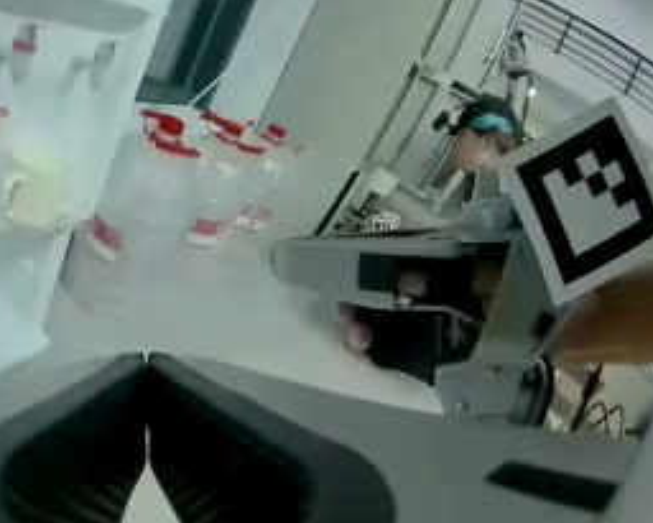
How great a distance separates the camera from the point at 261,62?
4.576ft

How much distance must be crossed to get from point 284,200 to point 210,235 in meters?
0.437

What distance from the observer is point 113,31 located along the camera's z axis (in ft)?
1.213

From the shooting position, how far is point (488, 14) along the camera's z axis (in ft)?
4.755

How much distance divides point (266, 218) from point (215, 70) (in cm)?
67.1

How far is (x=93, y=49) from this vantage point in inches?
14.39

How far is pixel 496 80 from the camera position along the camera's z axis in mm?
1542

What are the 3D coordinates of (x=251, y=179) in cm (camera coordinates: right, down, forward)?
(-21.6, -24.3, 115.8)

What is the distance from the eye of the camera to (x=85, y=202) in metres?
0.501

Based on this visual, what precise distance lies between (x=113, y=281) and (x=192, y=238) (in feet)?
0.972

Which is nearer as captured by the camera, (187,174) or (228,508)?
(228,508)

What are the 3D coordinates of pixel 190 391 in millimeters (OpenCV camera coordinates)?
(-31, 33, 92)

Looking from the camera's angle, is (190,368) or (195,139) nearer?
(190,368)

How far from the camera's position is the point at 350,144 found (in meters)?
1.417

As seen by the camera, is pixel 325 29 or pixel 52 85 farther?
pixel 325 29

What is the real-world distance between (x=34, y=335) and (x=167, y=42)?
1306 millimetres

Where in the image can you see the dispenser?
(24,80)

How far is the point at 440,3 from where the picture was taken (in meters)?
1.192
